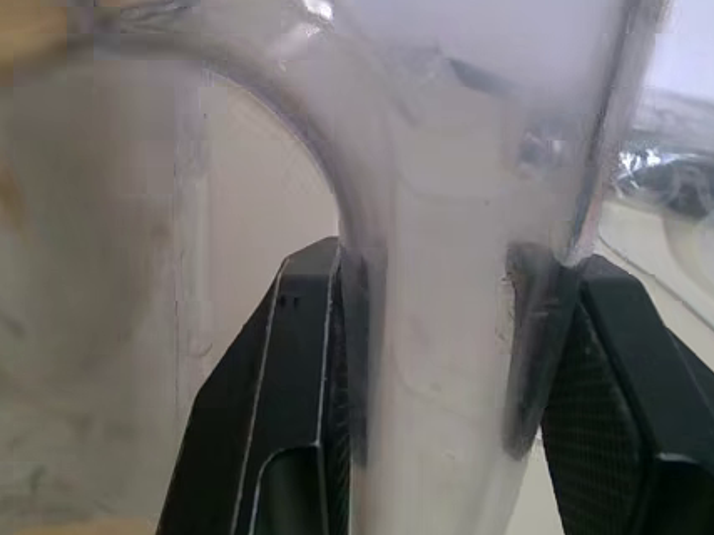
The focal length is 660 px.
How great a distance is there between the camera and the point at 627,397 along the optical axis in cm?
6.5

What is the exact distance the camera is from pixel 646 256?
0.408 m

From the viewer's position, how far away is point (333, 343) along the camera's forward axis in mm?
73

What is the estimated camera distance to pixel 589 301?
0.075 m

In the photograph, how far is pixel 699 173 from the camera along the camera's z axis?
1.442 feet

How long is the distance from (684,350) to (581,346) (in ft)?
0.040

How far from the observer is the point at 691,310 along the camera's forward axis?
38.0cm

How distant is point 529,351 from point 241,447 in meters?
0.040

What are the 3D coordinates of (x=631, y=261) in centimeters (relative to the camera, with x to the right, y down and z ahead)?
(16.2, -0.4, 39.8)

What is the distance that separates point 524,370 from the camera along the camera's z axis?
0.085m

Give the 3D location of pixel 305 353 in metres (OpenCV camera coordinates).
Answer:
(-0.005, 0.009, 0.069)

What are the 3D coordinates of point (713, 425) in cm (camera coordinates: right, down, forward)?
(3.4, 1.5, 6.5)

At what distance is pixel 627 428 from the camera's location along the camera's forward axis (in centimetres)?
6.3

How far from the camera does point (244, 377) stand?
2.64 inches
